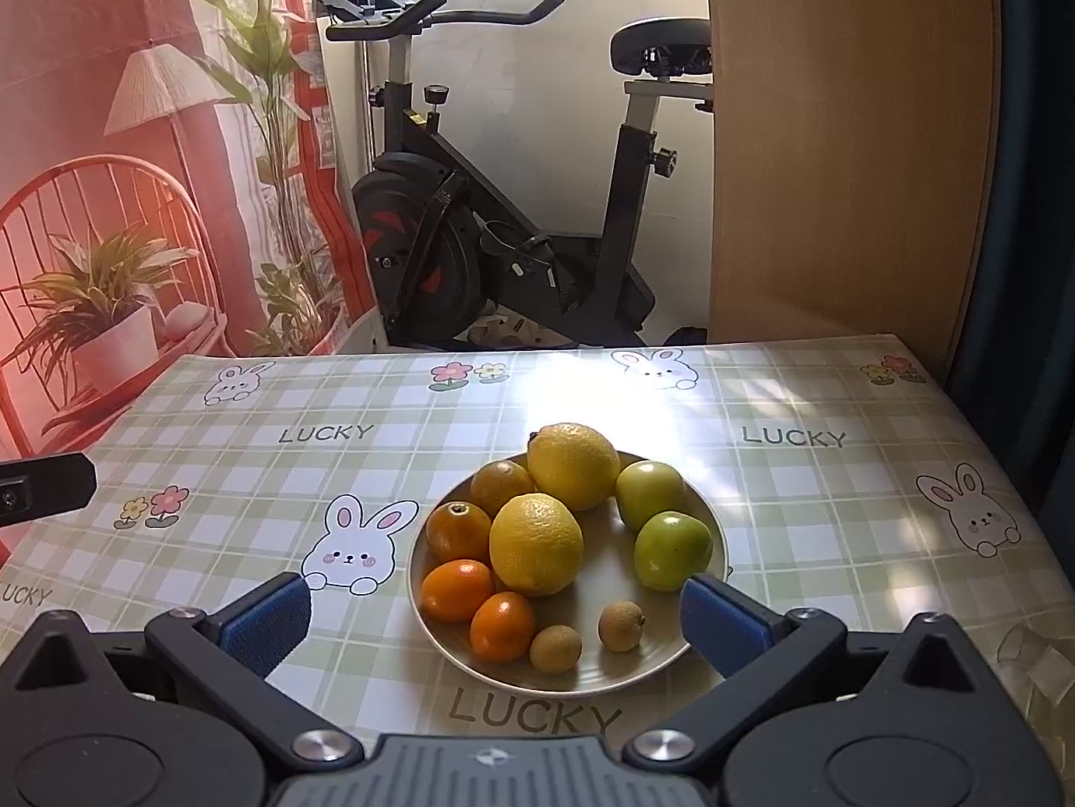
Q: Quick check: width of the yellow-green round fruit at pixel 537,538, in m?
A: 0.052 m
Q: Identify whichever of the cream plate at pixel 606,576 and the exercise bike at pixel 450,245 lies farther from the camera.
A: the exercise bike
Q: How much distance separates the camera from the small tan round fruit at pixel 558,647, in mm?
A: 287 mm
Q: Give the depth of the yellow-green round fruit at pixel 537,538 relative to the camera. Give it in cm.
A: 30.9 cm
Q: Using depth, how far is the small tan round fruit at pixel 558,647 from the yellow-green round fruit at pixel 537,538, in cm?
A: 6.0 cm
